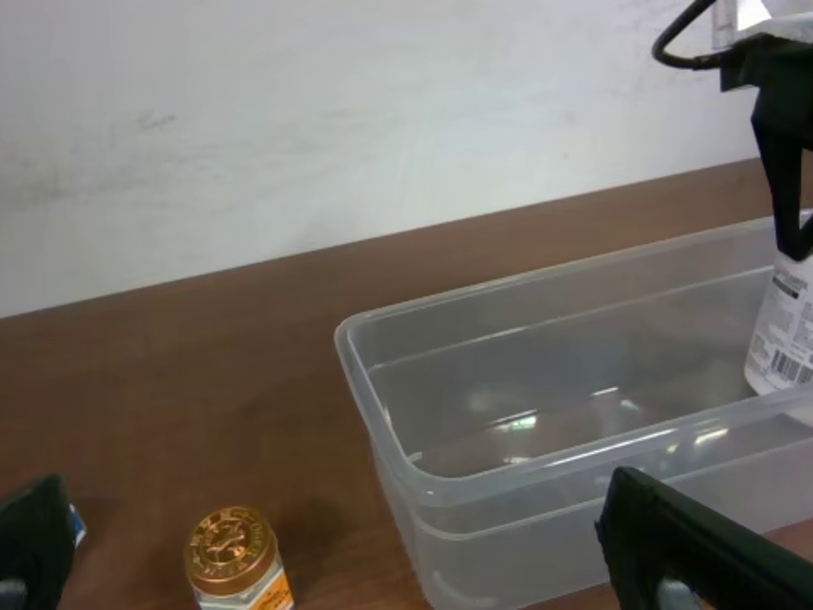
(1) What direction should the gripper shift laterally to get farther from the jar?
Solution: right
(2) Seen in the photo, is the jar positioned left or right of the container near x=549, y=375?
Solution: left
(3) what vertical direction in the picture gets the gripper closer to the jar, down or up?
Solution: down
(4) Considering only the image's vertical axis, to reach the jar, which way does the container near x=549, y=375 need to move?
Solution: down
